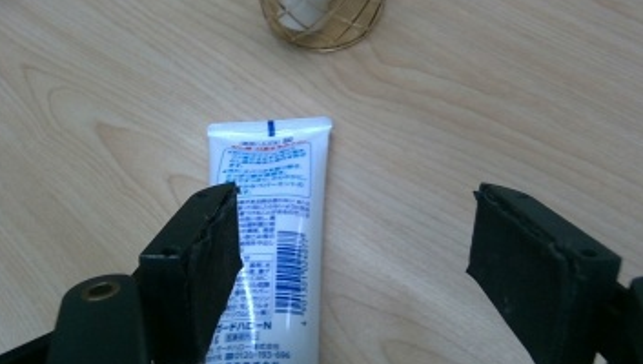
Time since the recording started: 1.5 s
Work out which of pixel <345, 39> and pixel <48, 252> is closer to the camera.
Pixel <48, 252>
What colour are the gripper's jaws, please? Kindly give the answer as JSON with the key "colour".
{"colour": "black"}
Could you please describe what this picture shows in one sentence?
A black two-jawed gripper is held above a light wood-grain surface, with a white tube covered in blue printed text lying near the left jaw and part of a gold-coloured wire object at the top edge.
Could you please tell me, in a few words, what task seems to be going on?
Possibly reaching for the tube
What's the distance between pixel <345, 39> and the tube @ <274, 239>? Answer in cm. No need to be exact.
Approximately 12 cm
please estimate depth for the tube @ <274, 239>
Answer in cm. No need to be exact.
Approximately 15 cm
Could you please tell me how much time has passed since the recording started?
1.5 seconds have passed since the recording started.
